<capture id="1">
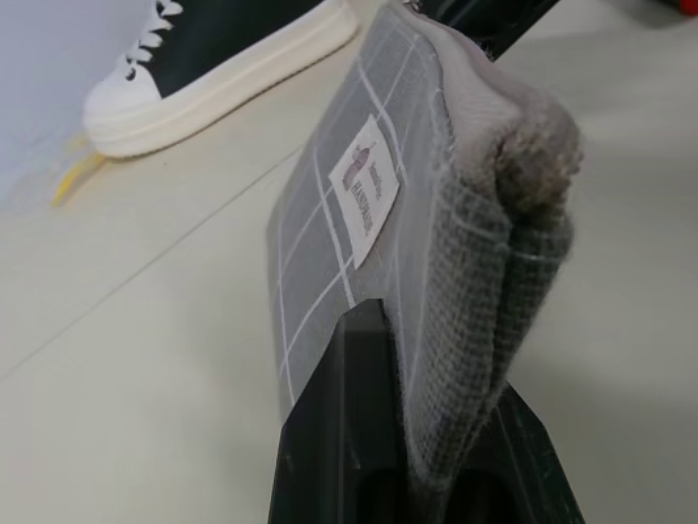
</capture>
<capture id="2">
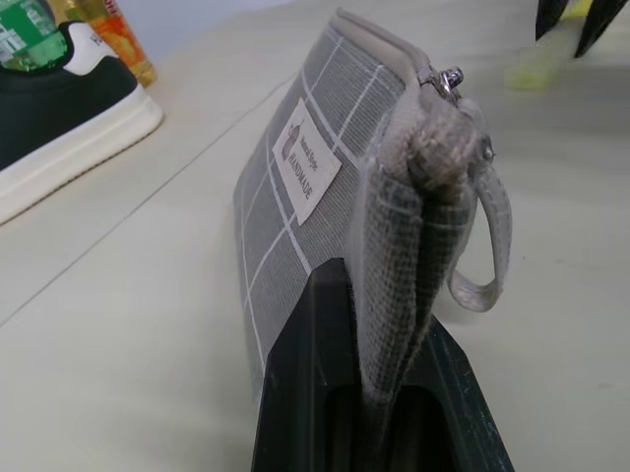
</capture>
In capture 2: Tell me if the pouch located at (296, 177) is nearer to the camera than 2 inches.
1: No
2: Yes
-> 1: No
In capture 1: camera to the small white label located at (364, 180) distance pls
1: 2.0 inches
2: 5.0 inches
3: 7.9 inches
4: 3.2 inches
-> 2: 5.0 inches
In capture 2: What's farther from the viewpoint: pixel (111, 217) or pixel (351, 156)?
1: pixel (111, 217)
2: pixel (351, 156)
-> 1: pixel (111, 217)
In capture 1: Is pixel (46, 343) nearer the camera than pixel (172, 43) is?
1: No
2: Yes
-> 2: Yes
